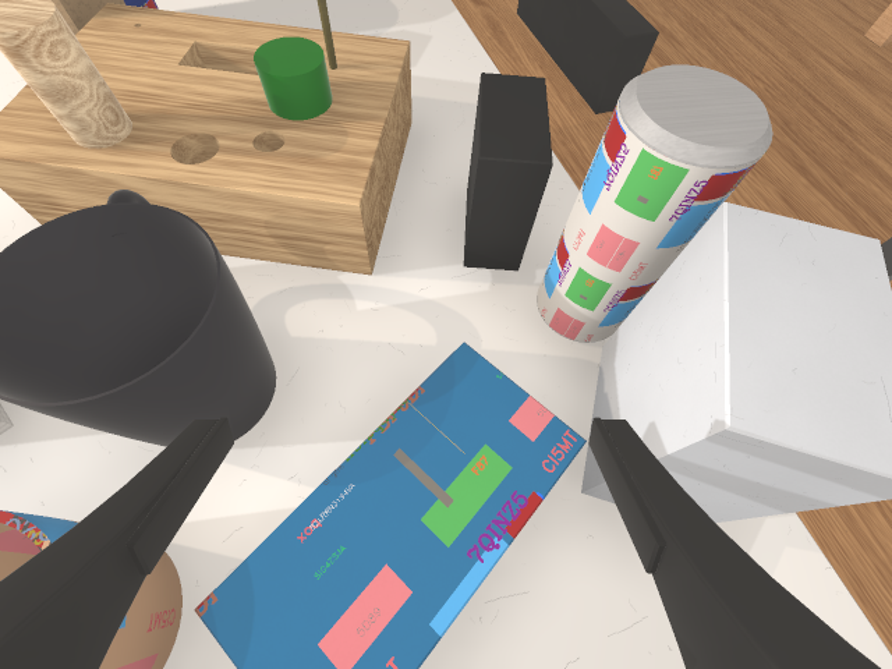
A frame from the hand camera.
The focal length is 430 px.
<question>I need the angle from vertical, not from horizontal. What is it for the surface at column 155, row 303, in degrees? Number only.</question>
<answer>6</answer>
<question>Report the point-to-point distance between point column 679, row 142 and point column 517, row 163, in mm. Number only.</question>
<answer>79</answer>
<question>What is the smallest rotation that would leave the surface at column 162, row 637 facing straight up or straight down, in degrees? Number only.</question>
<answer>86</answer>
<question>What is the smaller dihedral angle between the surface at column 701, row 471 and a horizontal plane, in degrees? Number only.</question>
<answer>90</answer>
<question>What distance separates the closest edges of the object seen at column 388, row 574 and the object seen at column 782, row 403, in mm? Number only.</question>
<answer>16</answer>
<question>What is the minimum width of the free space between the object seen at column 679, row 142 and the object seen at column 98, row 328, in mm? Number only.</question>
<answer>147</answer>
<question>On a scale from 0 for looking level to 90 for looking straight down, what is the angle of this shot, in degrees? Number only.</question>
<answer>62</answer>
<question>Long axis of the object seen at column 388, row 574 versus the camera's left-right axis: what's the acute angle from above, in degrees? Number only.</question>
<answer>48</answer>
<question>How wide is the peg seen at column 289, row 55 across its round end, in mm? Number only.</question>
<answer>37</answer>
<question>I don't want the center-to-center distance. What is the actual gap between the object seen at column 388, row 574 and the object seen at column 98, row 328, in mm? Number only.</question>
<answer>56</answer>
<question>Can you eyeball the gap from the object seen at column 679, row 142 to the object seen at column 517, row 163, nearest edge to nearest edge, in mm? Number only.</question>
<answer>17</answer>
